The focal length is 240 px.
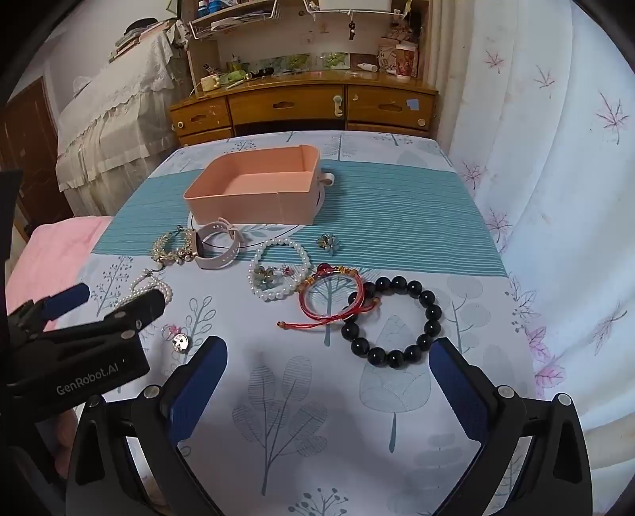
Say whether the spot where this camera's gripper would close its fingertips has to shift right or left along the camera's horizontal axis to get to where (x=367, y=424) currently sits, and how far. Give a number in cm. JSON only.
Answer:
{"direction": "right", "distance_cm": 2.9}

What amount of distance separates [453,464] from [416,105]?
1016 mm

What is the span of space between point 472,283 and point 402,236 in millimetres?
99

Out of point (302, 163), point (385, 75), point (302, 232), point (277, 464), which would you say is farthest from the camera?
point (385, 75)

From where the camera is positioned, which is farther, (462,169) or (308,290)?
(462,169)

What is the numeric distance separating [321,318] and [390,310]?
2.54 inches

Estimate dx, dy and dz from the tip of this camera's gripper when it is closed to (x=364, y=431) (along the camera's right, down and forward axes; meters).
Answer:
(0.026, 0.084, 0.027)

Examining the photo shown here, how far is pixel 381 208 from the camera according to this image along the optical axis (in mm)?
308

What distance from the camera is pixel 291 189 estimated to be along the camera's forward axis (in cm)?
33.7

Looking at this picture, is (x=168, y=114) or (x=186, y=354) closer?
(x=186, y=354)

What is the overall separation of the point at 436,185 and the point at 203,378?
0.390m

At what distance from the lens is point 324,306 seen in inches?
8.81

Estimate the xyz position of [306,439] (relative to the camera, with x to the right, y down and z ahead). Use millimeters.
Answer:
(-17, 126, 153)

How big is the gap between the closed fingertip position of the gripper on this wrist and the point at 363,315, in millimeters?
93

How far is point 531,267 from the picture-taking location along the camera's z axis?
12.06 inches

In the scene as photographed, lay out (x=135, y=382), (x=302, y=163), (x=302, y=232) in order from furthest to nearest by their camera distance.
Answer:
(x=302, y=163) > (x=302, y=232) > (x=135, y=382)

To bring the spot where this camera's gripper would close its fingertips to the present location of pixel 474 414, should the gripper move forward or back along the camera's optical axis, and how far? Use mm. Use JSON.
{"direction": "back", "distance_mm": 66}

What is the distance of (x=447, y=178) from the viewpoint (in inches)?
14.19

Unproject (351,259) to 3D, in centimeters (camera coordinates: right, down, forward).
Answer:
(2.4, -1.5, 25.6)

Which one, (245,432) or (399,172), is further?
(399,172)

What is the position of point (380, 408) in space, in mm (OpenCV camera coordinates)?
(41, 105, 166)

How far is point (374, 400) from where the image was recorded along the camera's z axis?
17.1 centimetres

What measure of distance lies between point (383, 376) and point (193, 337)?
0.179m

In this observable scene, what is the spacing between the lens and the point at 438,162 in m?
0.394

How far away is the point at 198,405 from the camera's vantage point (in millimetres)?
72

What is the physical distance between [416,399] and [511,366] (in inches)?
4.22

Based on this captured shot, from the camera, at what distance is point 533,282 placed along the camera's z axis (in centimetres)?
30.3
